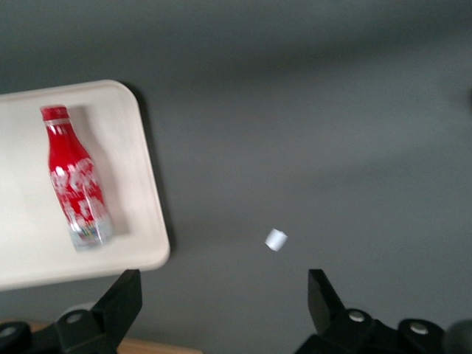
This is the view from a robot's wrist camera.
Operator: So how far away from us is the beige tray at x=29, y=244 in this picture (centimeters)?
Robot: 41.6 centimeters
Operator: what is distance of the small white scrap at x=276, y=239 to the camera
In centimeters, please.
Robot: 42.9 centimeters
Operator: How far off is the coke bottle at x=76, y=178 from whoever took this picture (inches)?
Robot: 13.7 inches
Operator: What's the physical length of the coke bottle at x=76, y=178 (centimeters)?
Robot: 18.7 centimeters
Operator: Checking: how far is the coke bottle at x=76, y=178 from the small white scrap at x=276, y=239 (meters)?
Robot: 0.286 meters
